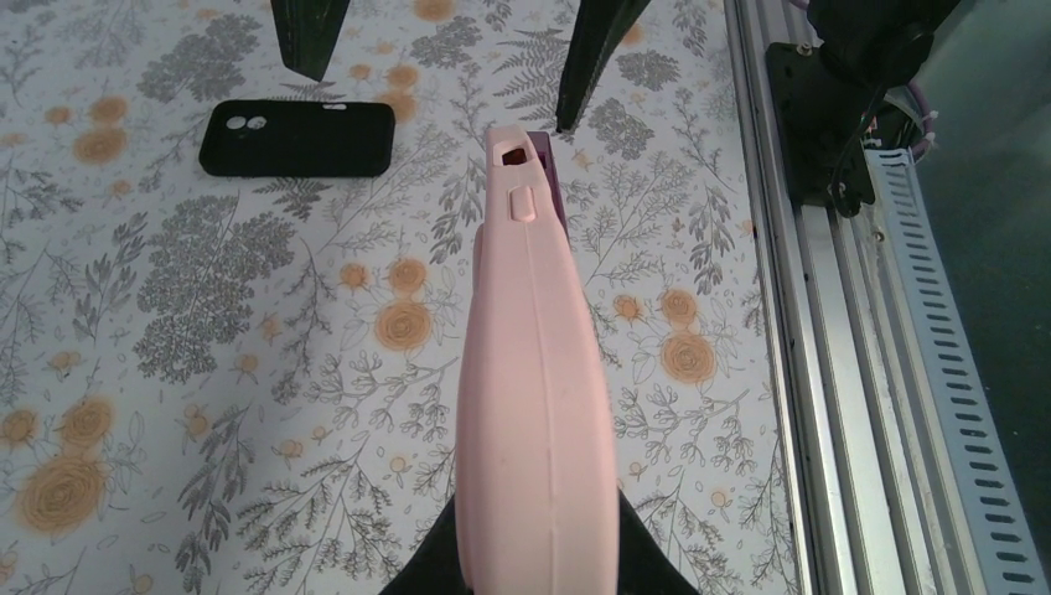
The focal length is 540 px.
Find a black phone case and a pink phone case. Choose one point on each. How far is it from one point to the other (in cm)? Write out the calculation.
Black phone case: pixel (315, 139), depth ≈ 44.7 cm
Pink phone case: pixel (538, 529), depth ≈ 5.9 cm
Offset across the image ≈ 23.8 cm
Depth offset = 44.7 − 5.9 = 38.8 cm
Total distance = √(offset across the image² + depth offset²) = √(23.8² + 38.8²) = 45.5 cm
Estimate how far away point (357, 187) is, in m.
0.434
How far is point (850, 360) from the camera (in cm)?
38.7
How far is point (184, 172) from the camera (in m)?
0.429
